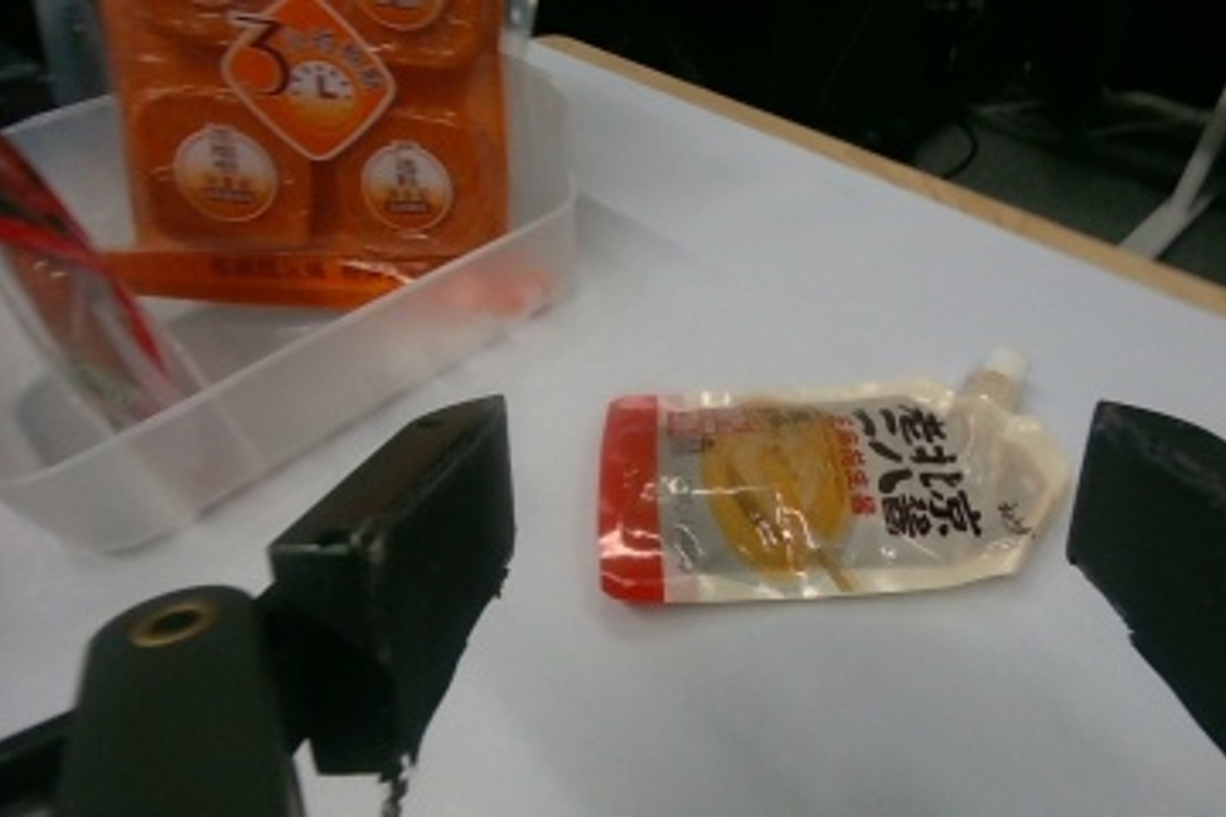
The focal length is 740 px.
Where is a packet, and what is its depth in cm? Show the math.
Location: (880, 485)
Endpoints: (601, 514), (1064, 458)
Size in the image = sqrt((1064 - 601)^2 + (514 - 458)^2) = 466 px
Physical size ≈ 16.0 cm
Depth = focal length * physical size / size in the image = 740 * 16.0 / 466 = 25.4 cm
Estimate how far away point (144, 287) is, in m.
0.312
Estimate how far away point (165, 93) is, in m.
0.284
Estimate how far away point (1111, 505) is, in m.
0.085
